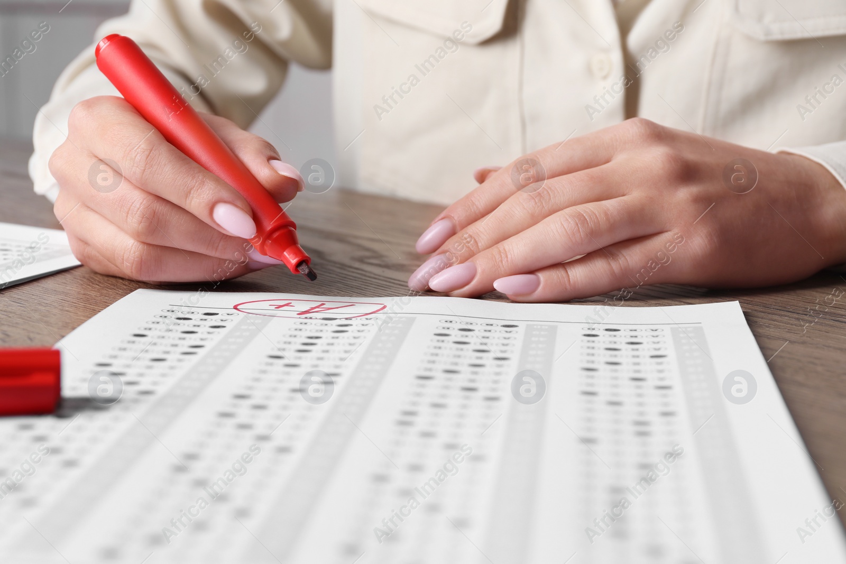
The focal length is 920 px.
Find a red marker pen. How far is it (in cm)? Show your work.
Position in the image: (199, 144)
Endpoints: (102, 39), (315, 277)
Apparent size = √((315 − 102)² + (277 − 39)²) = 319 px
Real size ≈ 11.5 cm
Depth = focal length × real size / apparent size = 920 × 11.5 / 319 = 33.2 cm
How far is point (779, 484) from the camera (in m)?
0.222
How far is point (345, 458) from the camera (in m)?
0.229
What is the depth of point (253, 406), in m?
0.250
